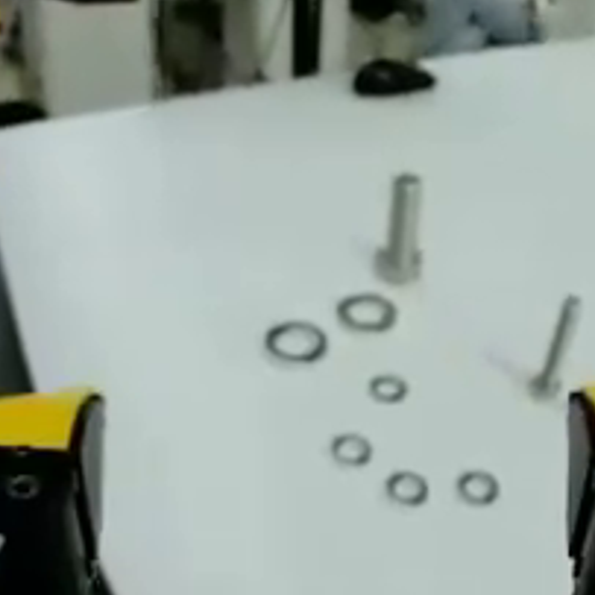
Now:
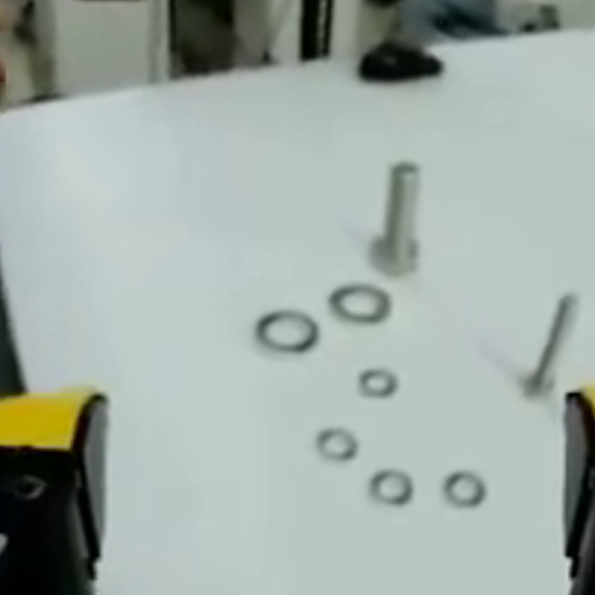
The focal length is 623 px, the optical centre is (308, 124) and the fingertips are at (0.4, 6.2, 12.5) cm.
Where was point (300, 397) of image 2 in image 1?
[311, 404]
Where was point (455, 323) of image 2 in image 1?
[461, 329]
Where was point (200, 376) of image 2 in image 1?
[210, 388]
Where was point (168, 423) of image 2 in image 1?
[179, 434]
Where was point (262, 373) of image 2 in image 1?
[272, 382]
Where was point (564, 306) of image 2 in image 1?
[567, 308]
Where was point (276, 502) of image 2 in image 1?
[289, 506]
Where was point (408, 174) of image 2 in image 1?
[410, 185]
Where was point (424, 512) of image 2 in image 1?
[437, 511]
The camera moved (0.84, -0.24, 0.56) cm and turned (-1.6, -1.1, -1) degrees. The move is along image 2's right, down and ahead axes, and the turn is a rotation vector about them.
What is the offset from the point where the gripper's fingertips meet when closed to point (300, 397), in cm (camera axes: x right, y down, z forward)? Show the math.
In image 1: (311, 404)
Lens distortion: large, but it has little effect on this depth
Corrected for the turn = (311, 404) rotated by (1.6, 1.1, 1) degrees = (318, 384)
Shift in x = 318 − 300 = 18 px
Pixels from centre = 318 − 308 = 10 px
Depth = (focal length × move right − pixels from centre × move ahead) ÷ shift = (623 × 0.84 − 10 × 0.56) ÷ 18 = (523.32 − 5.6) ÷ 18 = 517.72 ÷ 18 = 28.8 cm
Right of the camera ≈ -0.4 cm
Down from the camera ≈ 13.5 cm
Offset = (right, down, depth) − fingertips = (-0.4, 13.5, 28.8) − (0.4, 6.2, 12.5) = (-0.8, 7.3, 16.3) cm
Between the fingers? no
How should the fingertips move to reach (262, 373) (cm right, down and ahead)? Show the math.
In image 1: (272, 382)
Lens distortion: large, but it has little effect on this depth
Corrected for the turn = (272, 382) rotated by (1.6, 1.1, 1) degrees = (280, 361)
Shift in x = 280 − 262 = 18 px
Pixels from centre = 280 − 308 = -28 px
Depth = (focal length × move right − pixels from centre × move ahead) ÷ shift = (623 × 0.84 − (-28) × 0.56) ÷ 18 = (523.32 − (-15.68)) ÷ 18 = 539 ÷ 18 = 29.9 cm
Right of the camera ≈ -2.3 cm
Down from the camera ≈ 12.7 cm
Offset = (right, down, depth) − fingertips = (-2.3, 12.7, 29.9) − (0.4, 6.2, 12.5) = (-2.7, 6.5, 17.4) cm
Between the fingers? no
